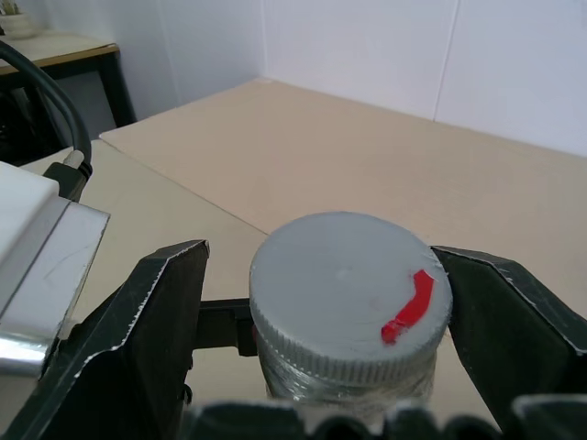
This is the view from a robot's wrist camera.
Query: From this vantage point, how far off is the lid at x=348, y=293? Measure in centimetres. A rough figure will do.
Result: 8 centimetres
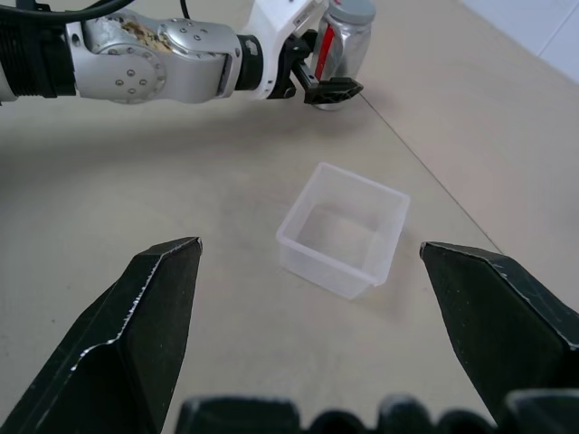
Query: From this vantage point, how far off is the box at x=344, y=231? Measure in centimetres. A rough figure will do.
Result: 30 centimetres
